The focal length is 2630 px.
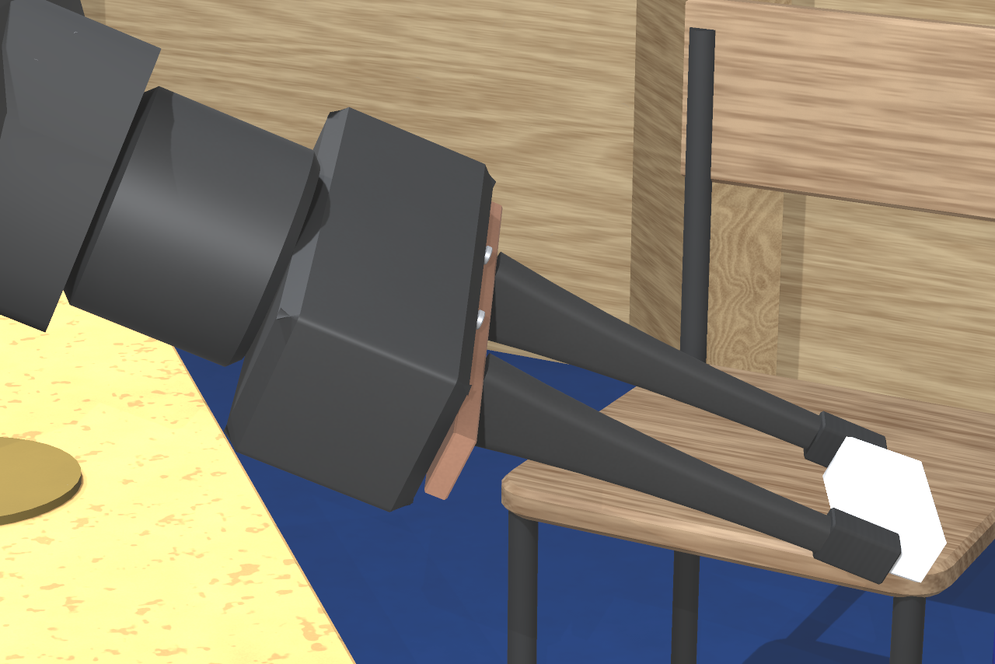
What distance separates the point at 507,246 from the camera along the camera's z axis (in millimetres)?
4172

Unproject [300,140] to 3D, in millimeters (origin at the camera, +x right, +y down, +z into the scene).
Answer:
(-323, -314, 4307)

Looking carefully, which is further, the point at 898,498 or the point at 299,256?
the point at 898,498

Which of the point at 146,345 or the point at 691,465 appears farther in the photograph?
the point at 146,345

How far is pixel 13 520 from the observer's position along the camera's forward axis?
109.4 cm

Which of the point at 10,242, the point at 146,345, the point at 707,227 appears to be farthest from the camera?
the point at 707,227

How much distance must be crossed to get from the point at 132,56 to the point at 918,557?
23.9 cm

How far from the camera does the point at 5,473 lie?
3.727 ft

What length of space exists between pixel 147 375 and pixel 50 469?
0.453ft

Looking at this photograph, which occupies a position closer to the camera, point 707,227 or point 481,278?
point 481,278

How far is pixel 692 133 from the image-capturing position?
267.4cm

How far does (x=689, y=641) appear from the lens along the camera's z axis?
2.85 meters

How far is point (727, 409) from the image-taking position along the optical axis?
0.71 metres

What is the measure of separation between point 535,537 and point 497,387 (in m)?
1.82

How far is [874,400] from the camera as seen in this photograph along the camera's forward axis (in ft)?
8.75

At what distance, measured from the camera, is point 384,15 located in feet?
13.66

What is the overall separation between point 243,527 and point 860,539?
1.527 feet

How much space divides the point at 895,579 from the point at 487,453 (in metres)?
1.57

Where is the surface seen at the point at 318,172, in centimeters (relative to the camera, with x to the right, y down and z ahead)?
(-4.5, -4.0, 66.0)

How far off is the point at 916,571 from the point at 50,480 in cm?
53.4

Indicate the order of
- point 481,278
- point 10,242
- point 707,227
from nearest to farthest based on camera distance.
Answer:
point 10,242, point 481,278, point 707,227

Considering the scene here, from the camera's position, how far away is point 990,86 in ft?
8.27

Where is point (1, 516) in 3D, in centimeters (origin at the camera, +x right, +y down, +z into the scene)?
(-20.6, 7.7, 109.1)
